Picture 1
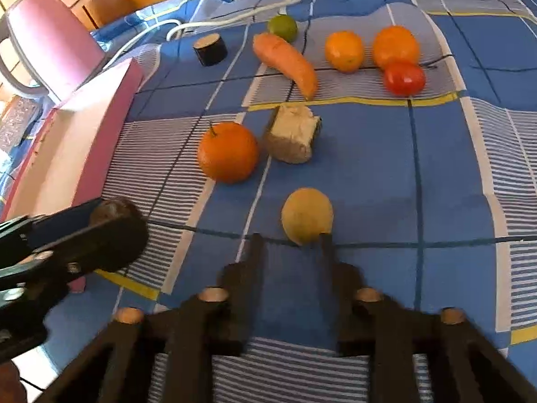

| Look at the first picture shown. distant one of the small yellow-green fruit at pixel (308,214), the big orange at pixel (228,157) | The big orange |
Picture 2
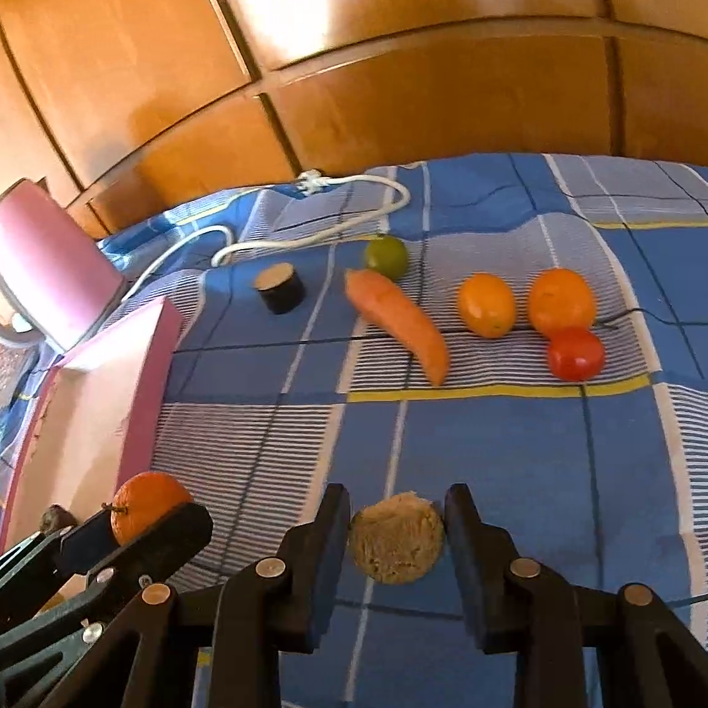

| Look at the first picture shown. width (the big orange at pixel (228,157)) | 4 centimeters |
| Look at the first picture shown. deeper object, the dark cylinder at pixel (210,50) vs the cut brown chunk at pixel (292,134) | The dark cylinder |
